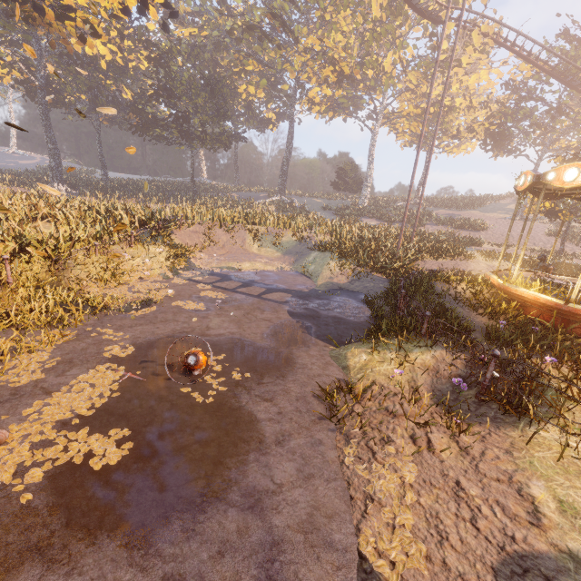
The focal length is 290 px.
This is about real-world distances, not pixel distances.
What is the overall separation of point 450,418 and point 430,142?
157 ft

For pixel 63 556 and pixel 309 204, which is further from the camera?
pixel 309 204

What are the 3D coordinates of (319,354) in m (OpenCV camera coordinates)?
(0.76, 1.70, 7.73)

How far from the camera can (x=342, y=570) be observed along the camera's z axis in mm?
3184

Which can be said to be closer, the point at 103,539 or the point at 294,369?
the point at 103,539

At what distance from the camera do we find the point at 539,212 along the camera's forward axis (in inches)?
882

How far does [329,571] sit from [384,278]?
1309 centimetres

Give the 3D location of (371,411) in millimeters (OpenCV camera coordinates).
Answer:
(1557, 2322, 5566)

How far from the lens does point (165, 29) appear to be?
776 inches

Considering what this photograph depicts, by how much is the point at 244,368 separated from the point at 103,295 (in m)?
6.06

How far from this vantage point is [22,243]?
1033cm

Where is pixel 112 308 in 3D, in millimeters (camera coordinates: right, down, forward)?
(-5560, 552, 9055)

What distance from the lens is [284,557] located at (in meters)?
3.24

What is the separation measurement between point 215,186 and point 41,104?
25.8m

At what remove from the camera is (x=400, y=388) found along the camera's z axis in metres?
5.91

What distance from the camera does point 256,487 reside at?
400 centimetres

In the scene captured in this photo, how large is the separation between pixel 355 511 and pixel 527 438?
11.4 ft

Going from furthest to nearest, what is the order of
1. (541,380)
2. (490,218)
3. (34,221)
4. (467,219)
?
1. (490,218)
2. (467,219)
3. (34,221)
4. (541,380)

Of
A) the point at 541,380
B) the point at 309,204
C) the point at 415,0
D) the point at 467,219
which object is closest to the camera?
the point at 541,380

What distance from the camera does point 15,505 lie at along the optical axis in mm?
3479

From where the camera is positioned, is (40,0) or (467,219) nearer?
(40,0)

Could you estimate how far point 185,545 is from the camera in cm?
326

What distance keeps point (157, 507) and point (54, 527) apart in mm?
1076
